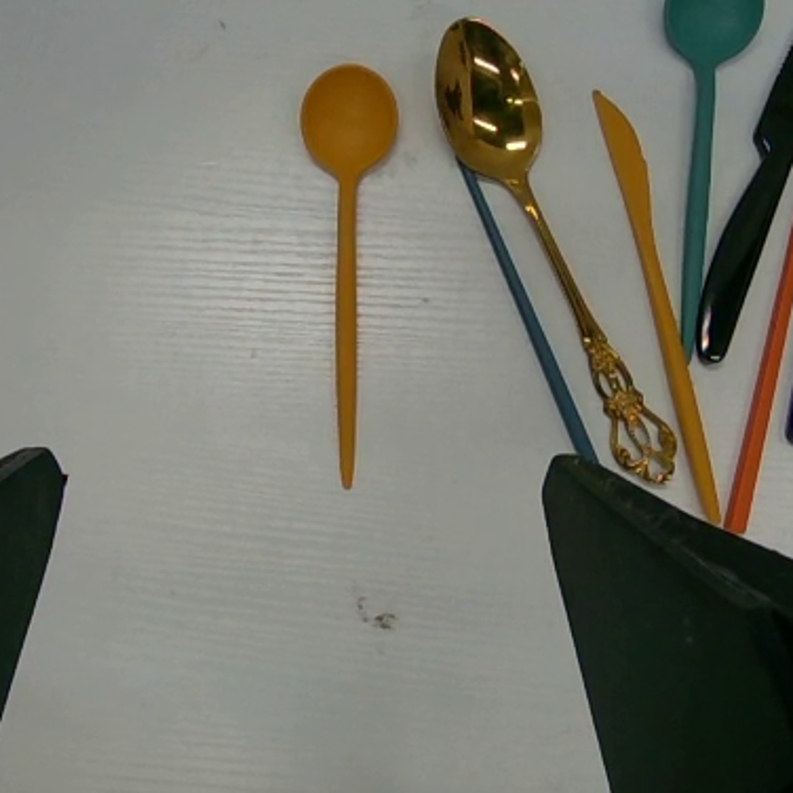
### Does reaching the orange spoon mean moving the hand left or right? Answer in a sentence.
For the orange spoon, it's right.

